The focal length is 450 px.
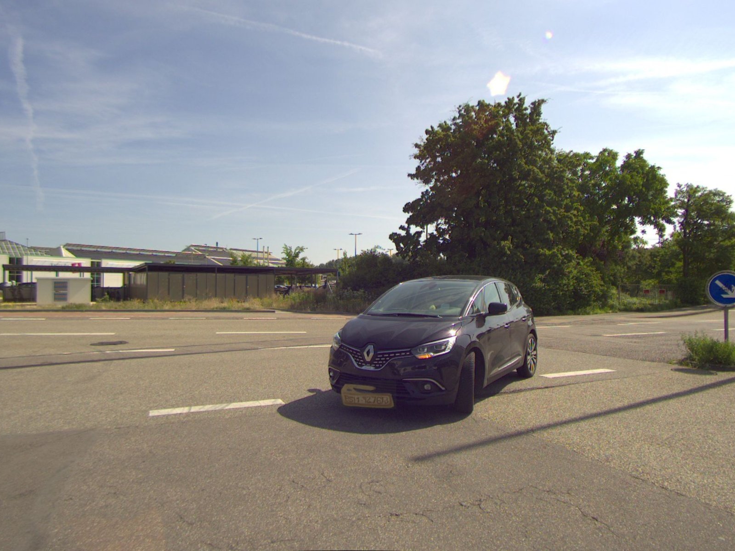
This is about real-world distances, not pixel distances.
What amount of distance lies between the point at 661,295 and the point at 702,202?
11437mm

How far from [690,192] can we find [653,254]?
31.5 meters

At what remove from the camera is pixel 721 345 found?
840cm

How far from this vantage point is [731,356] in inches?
331

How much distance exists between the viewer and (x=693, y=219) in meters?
37.5

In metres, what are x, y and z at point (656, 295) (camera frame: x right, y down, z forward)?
(22.12, 1.41, 33.45)

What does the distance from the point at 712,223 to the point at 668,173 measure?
6.24m

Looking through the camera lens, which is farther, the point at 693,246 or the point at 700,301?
the point at 693,246

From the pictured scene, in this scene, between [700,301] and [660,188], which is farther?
[660,188]

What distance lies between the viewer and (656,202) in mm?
37306

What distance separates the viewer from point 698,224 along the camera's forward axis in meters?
37.6

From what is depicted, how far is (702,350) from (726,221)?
36.1 m

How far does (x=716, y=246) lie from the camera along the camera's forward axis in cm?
3651

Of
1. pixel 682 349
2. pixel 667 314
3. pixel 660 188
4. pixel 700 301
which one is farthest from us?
pixel 660 188

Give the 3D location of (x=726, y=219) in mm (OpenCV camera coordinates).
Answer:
(28834, -4173, 35473)

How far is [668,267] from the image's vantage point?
37021 mm

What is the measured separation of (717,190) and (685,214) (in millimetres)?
2801

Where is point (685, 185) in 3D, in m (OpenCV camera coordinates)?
(27.21, -7.14, 37.60)

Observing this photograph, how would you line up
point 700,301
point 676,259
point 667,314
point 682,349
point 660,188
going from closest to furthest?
point 682,349 < point 667,314 < point 700,301 < point 660,188 < point 676,259

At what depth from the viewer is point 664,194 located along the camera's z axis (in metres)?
36.9

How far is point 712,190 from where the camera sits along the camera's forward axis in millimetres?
36859

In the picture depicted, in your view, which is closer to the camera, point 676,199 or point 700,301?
point 700,301

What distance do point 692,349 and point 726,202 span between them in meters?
36.7
